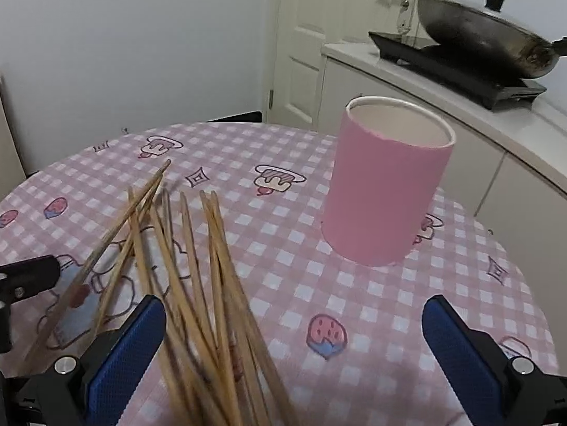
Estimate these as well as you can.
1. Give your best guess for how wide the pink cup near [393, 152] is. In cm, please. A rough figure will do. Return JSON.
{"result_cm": 7}
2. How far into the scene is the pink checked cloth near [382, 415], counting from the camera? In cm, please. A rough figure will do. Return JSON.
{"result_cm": 15}
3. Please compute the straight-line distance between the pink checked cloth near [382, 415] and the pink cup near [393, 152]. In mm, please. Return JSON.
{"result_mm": 156}
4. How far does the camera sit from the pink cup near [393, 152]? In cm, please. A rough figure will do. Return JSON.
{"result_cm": 18}
